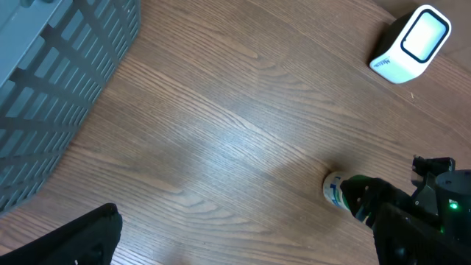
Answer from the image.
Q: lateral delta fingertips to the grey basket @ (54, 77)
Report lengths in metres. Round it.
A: From here, 0.16 metres to the left.
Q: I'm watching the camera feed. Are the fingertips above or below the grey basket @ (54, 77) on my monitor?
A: In the picture, the fingertips are below the grey basket @ (54, 77).
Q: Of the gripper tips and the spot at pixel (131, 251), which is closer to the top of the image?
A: The gripper tips are closer to the top edge than the spot at pixel (131, 251).
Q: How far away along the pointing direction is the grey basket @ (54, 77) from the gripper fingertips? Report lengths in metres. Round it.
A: It's 0.13 metres.
